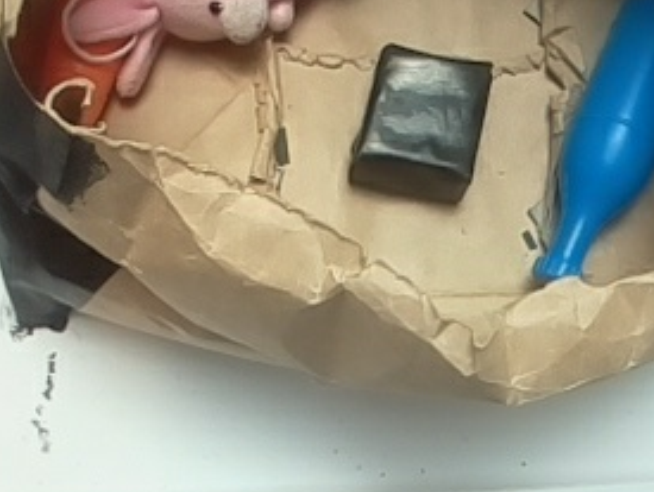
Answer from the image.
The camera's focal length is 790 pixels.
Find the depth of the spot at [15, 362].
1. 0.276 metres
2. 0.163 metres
1. 0.276 metres
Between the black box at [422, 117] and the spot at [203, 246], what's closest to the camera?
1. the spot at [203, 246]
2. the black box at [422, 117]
1. the spot at [203, 246]
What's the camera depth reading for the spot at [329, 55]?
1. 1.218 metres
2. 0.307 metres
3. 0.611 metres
2. 0.307 metres
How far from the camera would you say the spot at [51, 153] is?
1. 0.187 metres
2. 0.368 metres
1. 0.187 metres
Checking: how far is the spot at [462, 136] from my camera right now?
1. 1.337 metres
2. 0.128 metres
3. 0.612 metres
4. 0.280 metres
4. 0.280 metres
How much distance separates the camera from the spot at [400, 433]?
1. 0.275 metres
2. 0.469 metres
1. 0.275 metres
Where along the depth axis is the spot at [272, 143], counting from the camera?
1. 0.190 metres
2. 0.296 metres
2. 0.296 metres
